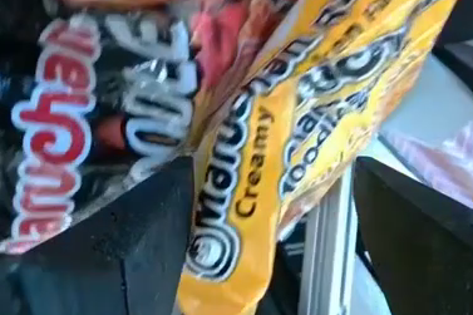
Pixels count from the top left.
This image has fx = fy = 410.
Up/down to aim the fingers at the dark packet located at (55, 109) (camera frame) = up
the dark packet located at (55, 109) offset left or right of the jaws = left by 5 cm
